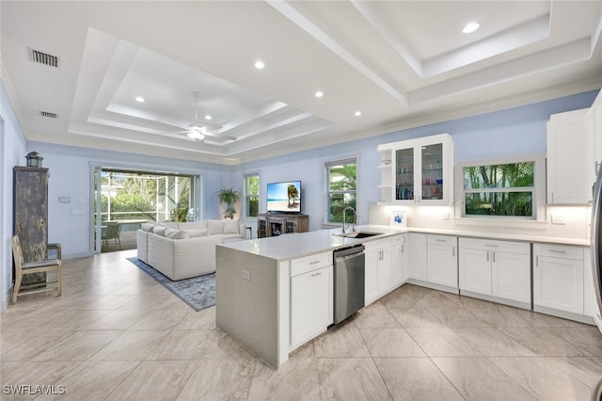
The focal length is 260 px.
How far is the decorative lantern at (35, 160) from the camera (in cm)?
412.1
